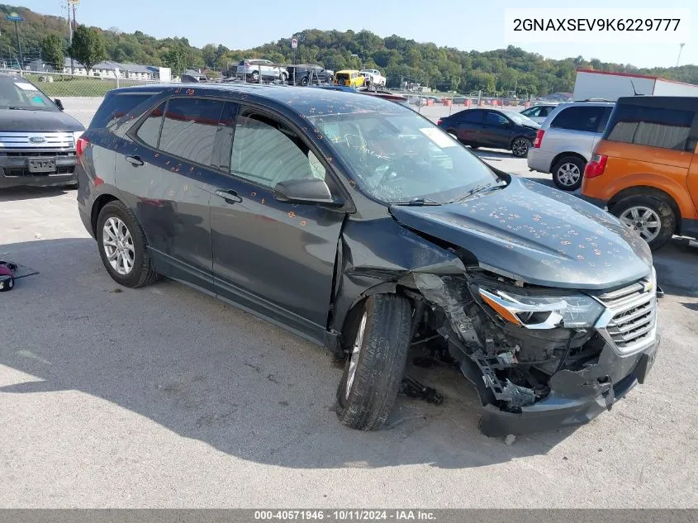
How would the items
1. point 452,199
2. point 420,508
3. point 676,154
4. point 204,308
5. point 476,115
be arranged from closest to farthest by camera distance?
point 420,508, point 452,199, point 204,308, point 676,154, point 476,115

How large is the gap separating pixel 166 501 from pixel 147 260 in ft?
8.68

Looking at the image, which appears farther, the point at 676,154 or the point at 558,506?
the point at 676,154

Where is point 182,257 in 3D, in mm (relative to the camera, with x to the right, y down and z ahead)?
(-1318, -33, 4473)

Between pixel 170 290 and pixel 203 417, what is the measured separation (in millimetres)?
2115

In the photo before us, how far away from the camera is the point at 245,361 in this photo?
4023 mm

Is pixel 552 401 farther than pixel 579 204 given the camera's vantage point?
No

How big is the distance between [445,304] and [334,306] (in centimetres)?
76

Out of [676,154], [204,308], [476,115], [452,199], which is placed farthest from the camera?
[476,115]

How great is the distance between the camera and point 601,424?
136 inches

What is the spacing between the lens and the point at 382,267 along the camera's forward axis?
3209 millimetres

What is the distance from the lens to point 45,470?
287 centimetres

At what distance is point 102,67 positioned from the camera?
6975 cm

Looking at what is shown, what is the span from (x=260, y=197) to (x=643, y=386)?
296cm

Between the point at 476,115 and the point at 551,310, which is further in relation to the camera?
the point at 476,115

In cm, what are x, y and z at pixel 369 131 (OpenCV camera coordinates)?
(15, -93, 403)

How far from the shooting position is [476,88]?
200 ft

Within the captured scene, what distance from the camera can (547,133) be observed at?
38.3 feet

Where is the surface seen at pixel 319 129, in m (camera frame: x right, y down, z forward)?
(-0.20, -0.87, 3.73)

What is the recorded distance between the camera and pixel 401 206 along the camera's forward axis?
3.38 metres

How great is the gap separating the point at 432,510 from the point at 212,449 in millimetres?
1217

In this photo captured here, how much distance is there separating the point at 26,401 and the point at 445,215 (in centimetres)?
278

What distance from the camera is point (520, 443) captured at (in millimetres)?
3254
